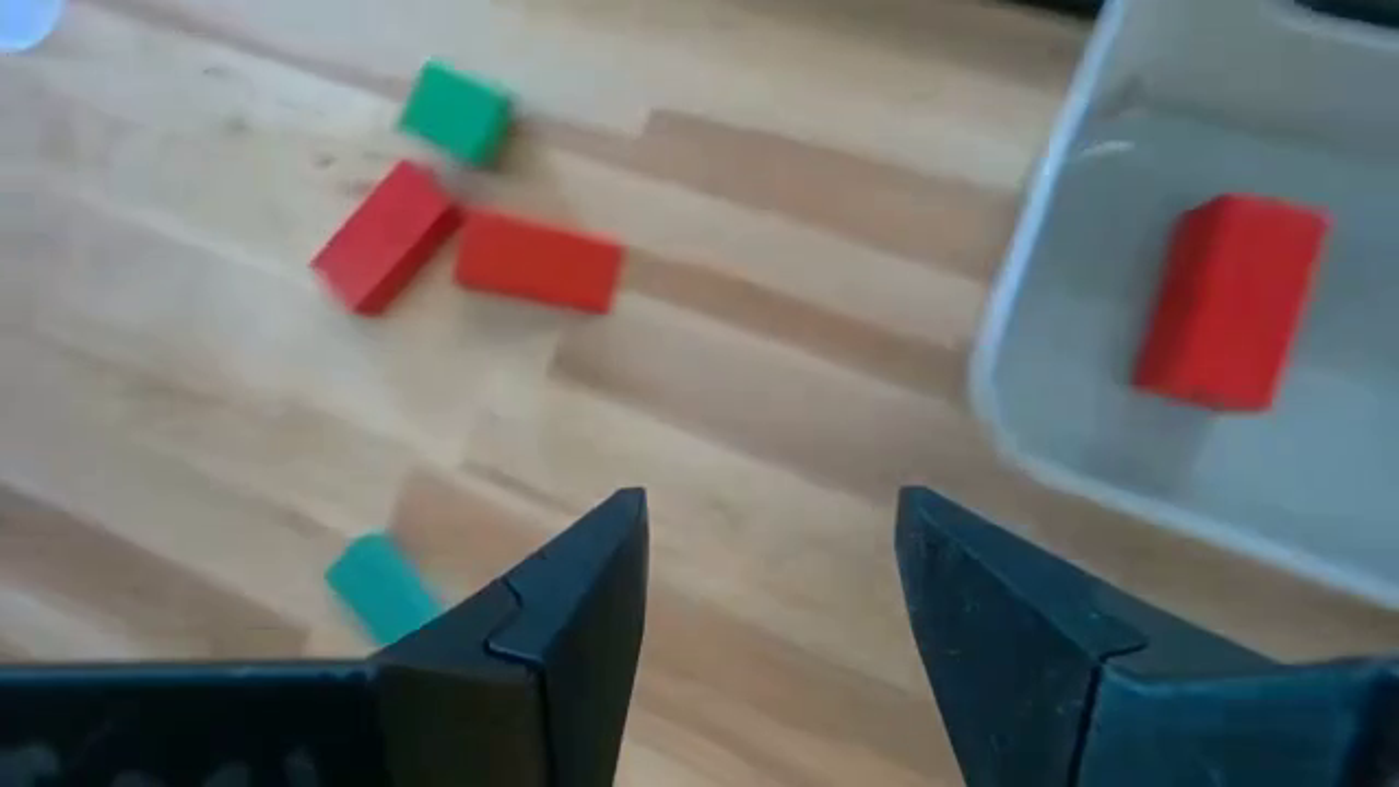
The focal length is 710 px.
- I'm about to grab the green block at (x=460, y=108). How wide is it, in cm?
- 2.9 centimeters
